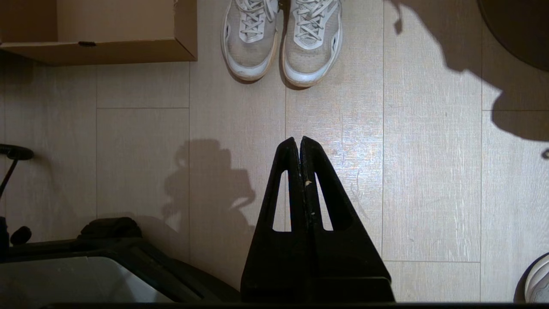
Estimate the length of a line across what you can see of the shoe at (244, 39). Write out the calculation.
Physical size: about 10.9 cm
Edges: (222, 38), (276, 41)
Size in pixels = sqrt((276 - 222)^2 + (41 - 38)^2) = 54 px
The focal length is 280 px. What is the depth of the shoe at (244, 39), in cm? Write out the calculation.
Distance = focal length * physical size / size in pixels = 280 * 10.9 / 54 = 56.5 cm
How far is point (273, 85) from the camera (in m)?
0.58
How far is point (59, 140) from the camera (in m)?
0.60
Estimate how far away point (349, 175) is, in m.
0.58
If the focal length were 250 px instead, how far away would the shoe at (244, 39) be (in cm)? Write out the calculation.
Distance = focal length * physical size / size in pixels = 250 * 10.9 / 54 = 50.5 cm
